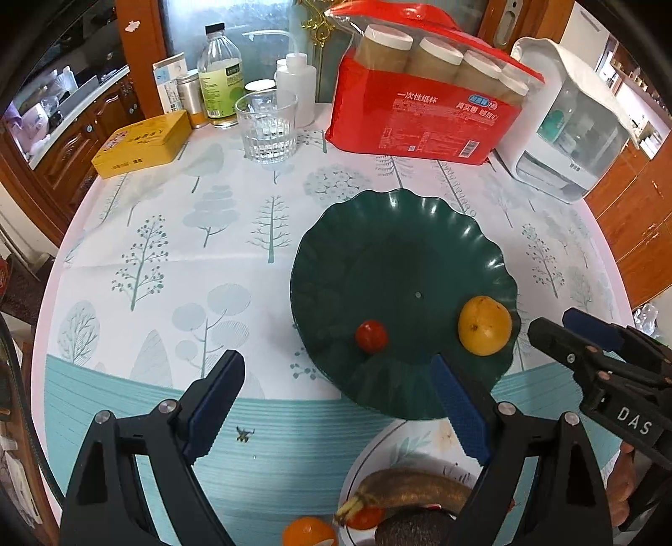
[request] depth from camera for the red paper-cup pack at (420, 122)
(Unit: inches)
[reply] around 11.2 in
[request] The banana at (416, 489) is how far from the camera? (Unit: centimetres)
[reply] around 14.6 cm
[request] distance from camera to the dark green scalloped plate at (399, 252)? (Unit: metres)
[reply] around 0.266 m
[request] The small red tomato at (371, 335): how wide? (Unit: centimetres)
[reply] around 2.7 cm
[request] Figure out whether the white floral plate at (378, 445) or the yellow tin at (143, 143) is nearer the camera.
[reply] the white floral plate
